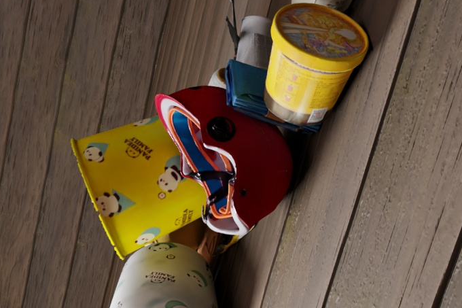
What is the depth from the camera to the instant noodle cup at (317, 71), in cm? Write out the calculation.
Edge pixels: (314, 3), (314, 124)
Real size parallel to the image plane ~ 15.3 cm
Size in the image = 124 - 3 = 121 px
Focal length ~ 620 px
Depth = focal length * real size / size in the image = 620 * 15.3 / 121 = 78.4 cm
